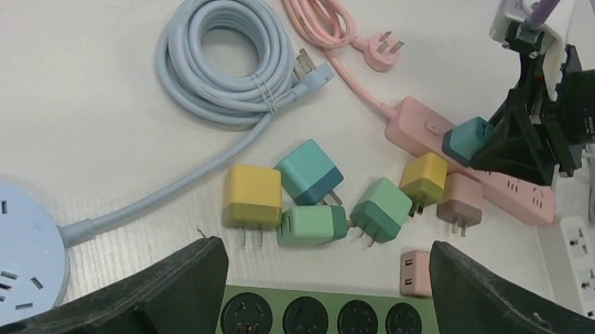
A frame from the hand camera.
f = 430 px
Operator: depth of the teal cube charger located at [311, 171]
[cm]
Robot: 35.5cm.
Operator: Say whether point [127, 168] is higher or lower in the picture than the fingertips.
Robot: Higher.
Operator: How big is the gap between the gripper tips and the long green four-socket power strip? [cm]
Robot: 18.8cm.
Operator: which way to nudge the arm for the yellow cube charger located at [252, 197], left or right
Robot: Left.
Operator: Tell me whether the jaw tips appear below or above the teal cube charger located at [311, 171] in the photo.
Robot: Below.
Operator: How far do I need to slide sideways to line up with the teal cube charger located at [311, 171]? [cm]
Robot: Left by 2.1cm.
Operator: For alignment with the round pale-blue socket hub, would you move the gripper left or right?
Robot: Left.
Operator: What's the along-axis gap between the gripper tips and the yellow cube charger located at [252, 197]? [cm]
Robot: 12.2cm.
